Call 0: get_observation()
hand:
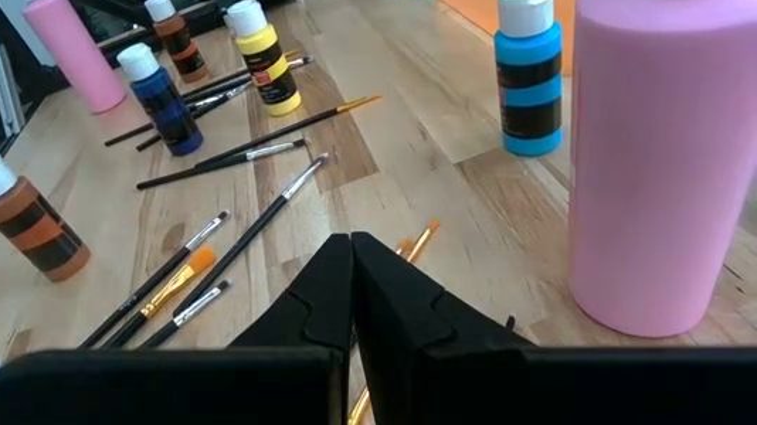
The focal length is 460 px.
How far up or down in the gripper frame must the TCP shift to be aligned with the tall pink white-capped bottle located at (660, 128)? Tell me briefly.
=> 2.2 centimeters up in the wrist view.
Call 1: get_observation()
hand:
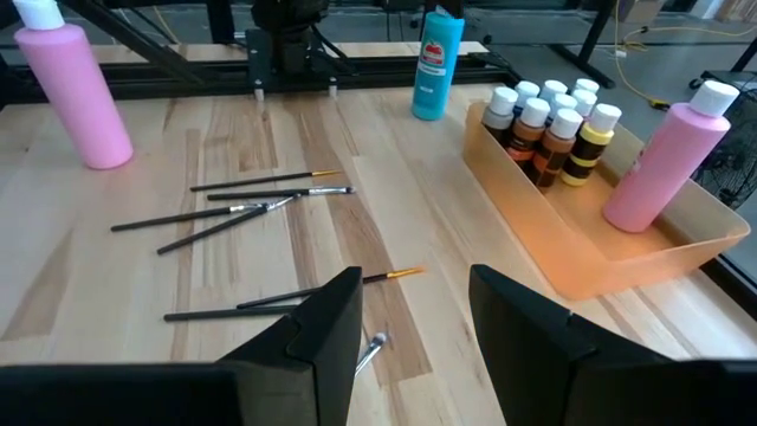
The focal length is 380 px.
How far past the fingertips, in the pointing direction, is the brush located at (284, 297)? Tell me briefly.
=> The brush located at (284, 297): 18.0 centimeters.
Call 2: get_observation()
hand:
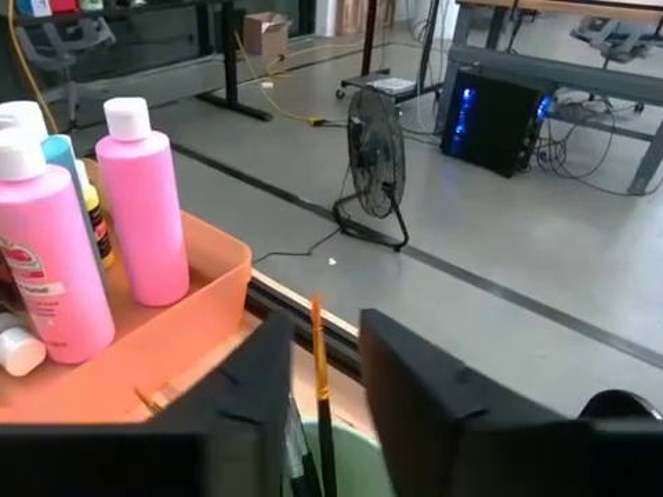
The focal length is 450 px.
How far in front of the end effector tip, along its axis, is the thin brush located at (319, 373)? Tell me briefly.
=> Looks like 3.8 centimeters.
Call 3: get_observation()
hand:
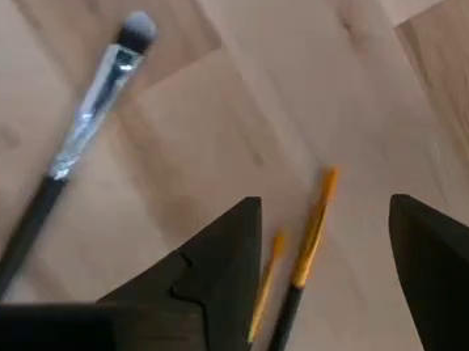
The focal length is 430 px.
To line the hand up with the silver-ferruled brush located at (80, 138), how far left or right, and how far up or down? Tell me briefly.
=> Move the gripper 7.2 centimeters left and 1.3 centimeters up.
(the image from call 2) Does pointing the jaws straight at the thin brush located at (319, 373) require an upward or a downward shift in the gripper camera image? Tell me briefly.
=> Down, toward the thin brush located at (319, 373).
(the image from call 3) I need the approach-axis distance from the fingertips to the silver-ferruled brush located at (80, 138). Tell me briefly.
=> Approximately 1.8 centimeters.
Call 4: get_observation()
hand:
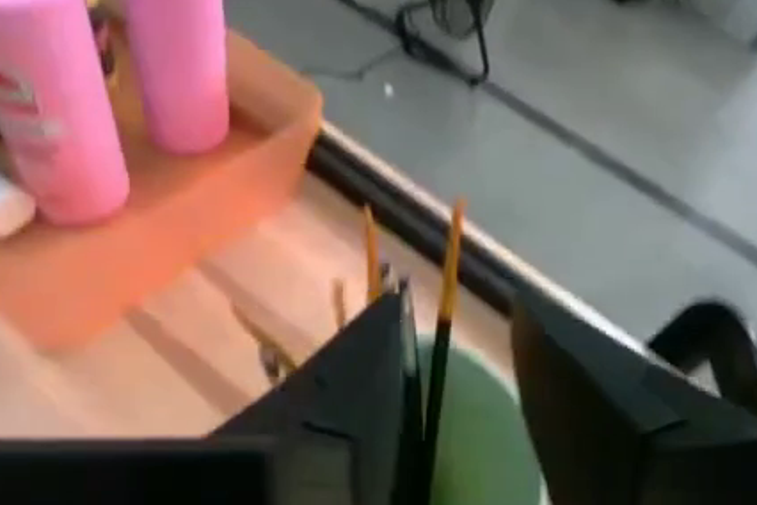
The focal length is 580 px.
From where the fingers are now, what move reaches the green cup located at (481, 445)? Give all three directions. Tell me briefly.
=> 1.2 centimeters right, 8.0 centimeters down and 5.2 centimeters forward in the gripper frame.
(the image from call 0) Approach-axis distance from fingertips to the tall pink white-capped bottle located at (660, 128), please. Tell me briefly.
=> 2.9 centimeters ahead.
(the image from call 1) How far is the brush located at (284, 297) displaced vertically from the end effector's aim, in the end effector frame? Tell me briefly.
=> 12.4 centimeters down in the tool frame.
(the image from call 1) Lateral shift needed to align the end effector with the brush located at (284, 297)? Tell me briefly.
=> Roughly 9.7 centimeters left for the brush located at (284, 297).
